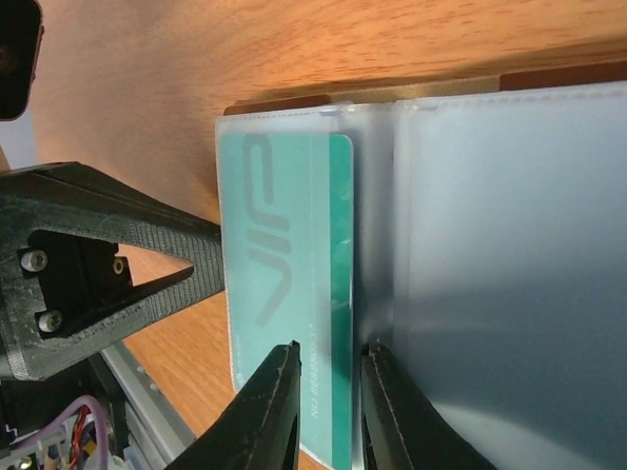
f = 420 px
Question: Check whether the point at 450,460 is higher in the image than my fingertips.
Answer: No.

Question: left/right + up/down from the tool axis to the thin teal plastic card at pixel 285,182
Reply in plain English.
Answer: 1 cm to the left and 4 cm up should do it.

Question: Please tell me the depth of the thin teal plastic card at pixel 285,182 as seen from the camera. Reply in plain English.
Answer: The depth is 10 cm.

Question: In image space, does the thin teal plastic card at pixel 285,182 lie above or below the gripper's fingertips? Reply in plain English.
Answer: The thin teal plastic card at pixel 285,182 appears above the gripper's fingertips in the image.

